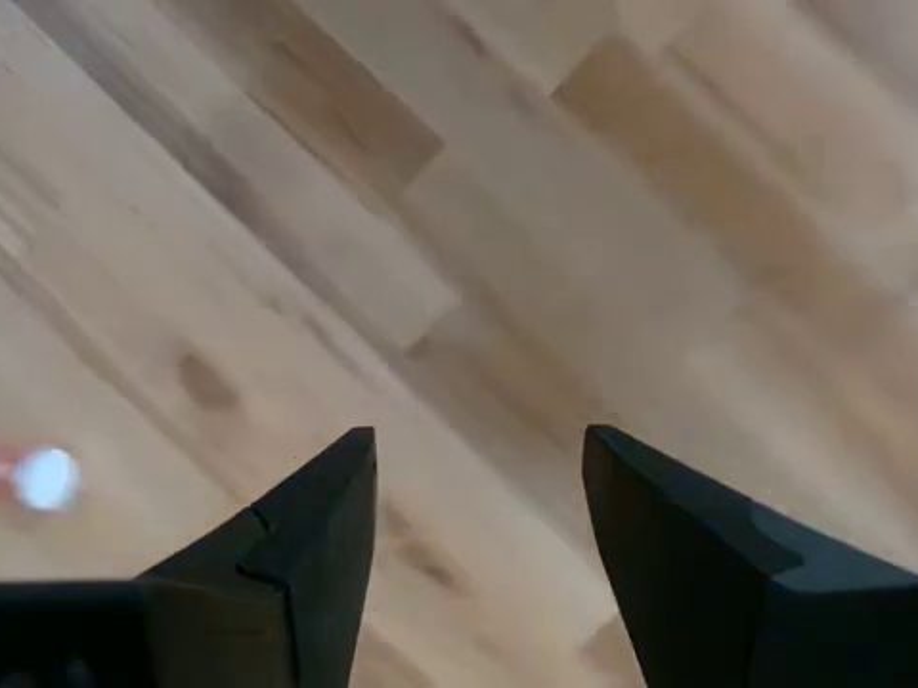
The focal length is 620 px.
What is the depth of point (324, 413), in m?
0.274
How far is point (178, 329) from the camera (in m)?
0.281
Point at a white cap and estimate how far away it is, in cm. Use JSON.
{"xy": [46, 469], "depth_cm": 27.4}
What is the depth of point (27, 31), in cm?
28.7
